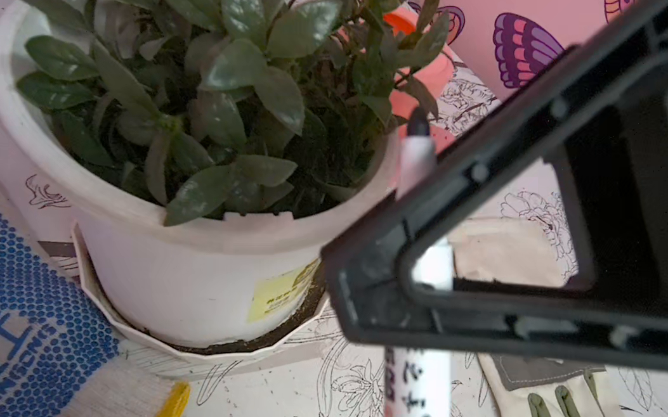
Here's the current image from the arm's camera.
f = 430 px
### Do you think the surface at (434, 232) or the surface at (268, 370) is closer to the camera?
surface at (434, 232)

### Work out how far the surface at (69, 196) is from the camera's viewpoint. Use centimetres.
16.6

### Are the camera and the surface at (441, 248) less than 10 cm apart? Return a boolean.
True

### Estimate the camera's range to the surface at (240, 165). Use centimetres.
16.1

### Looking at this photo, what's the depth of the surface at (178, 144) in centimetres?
17.4

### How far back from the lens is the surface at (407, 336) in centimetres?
7.2

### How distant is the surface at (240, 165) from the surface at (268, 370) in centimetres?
16.6

